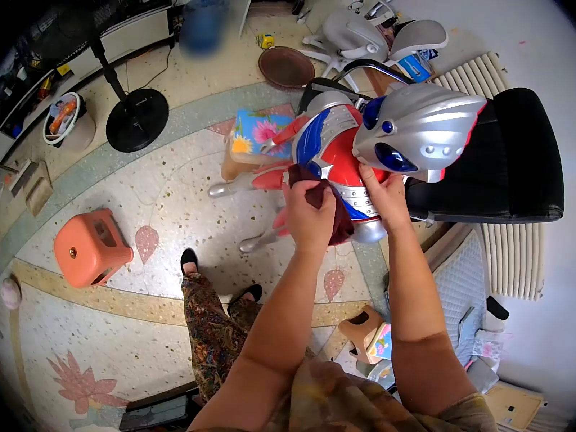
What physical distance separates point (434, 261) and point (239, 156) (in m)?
1.235

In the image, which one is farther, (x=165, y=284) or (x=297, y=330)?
(x=165, y=284)

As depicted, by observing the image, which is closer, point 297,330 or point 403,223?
point 297,330

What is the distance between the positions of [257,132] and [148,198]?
63.1cm

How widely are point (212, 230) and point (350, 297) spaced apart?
0.924 meters

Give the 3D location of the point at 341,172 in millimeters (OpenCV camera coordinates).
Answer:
(86, -71, 347)

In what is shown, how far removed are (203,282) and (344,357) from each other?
3.557 ft

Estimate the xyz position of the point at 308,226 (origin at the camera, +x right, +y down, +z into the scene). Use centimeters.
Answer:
(2.9, 1.4, 30.9)

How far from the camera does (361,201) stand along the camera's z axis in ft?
1.132

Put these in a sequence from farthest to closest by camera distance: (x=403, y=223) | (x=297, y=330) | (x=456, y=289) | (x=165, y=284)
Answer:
(x=456, y=289) → (x=165, y=284) → (x=403, y=223) → (x=297, y=330)

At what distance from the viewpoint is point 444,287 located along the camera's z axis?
1.044 m

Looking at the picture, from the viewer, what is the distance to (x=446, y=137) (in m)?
0.175

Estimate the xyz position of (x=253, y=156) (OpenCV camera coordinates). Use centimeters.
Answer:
(-14.2, -23.9, 86.8)

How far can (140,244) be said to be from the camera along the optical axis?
929mm

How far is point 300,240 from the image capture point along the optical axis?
0.314 m

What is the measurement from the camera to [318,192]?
1.109ft

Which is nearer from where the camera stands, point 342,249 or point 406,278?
point 406,278

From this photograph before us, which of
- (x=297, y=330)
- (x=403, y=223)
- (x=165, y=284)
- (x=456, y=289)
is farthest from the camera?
(x=456, y=289)

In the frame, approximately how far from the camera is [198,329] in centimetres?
52.5

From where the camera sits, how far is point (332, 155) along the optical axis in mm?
351

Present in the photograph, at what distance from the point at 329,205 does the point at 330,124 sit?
14.0cm

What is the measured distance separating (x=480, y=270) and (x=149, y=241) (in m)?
2.189

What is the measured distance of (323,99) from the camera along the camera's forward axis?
369 mm
